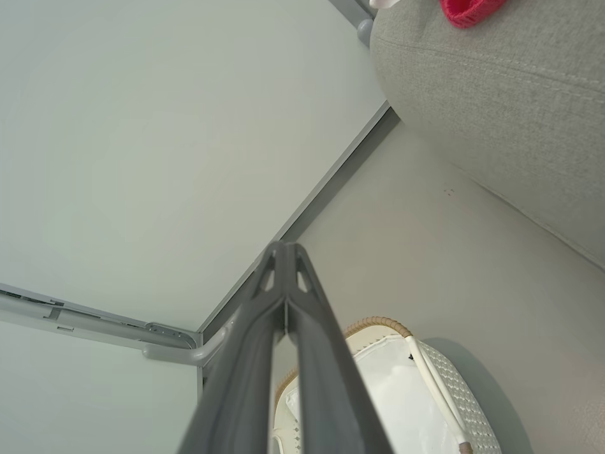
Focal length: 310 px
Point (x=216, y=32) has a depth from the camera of 60 centimeters.
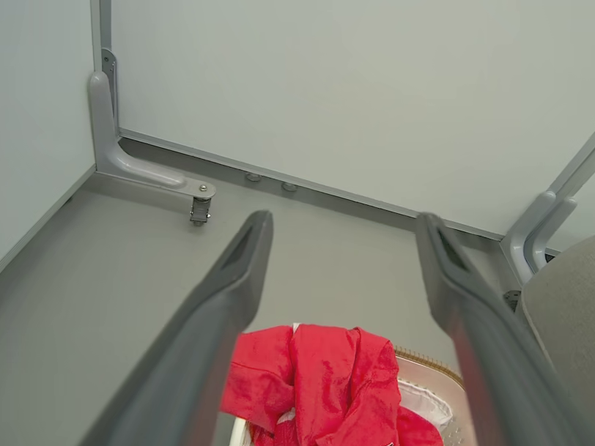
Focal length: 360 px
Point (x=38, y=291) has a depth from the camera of 59 centimeters.
